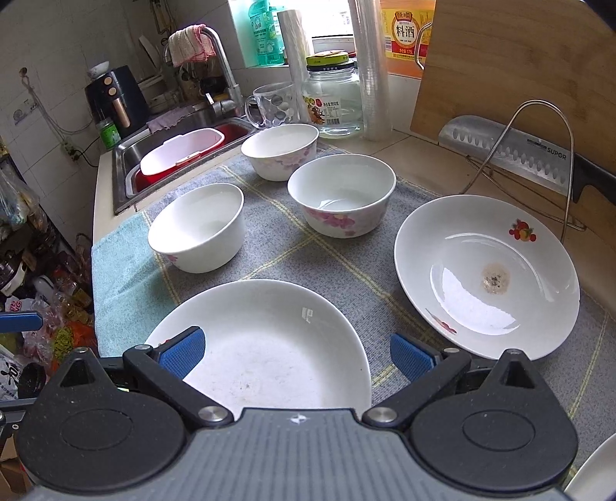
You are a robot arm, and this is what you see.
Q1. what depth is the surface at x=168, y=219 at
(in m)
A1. About 0.302 meters from the camera.

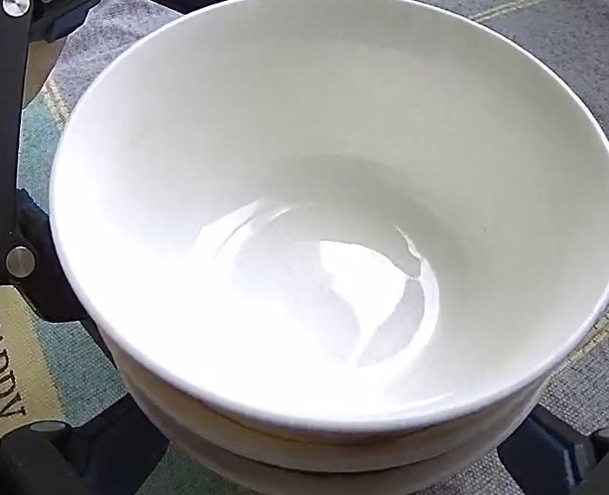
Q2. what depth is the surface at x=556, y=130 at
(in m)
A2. About 0.124 meters from the camera.

